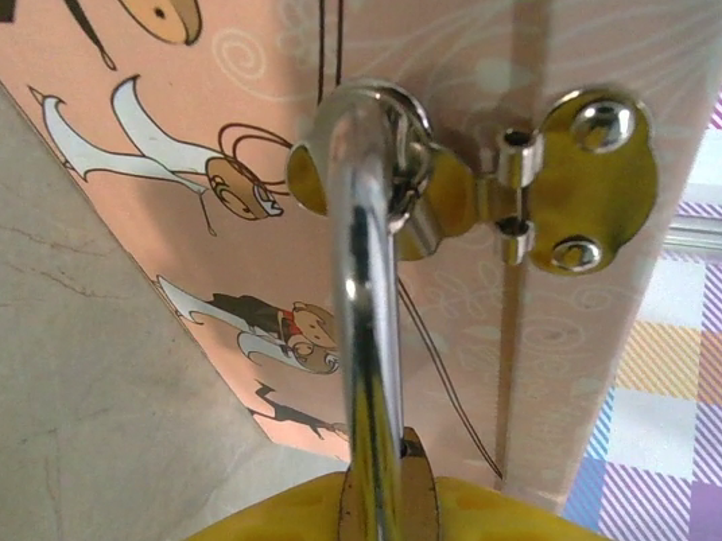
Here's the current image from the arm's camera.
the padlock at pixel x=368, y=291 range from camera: 5.1cm.
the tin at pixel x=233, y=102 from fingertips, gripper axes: 2.0cm left; 6.6cm up; 0.2cm forward.
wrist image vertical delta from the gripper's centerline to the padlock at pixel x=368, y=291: 5.1cm up.
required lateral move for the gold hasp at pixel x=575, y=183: Right.
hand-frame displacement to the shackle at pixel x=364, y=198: 0.3cm left; 5.9cm up; 1.8cm back.
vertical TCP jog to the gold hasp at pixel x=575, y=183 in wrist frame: 5.9cm up.
